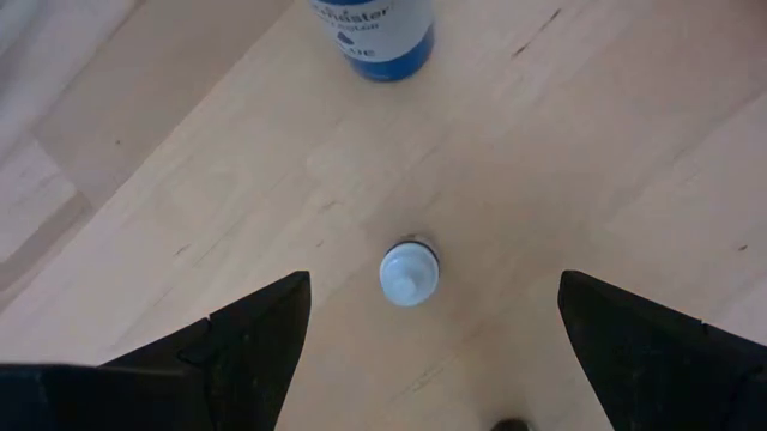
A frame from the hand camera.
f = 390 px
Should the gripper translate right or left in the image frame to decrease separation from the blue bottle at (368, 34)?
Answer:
Left.
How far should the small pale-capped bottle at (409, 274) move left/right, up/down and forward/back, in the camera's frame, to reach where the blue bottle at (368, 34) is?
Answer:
Left 1.1 centimeters, then up 6.6 centimeters, then back 0.7 centimeters.
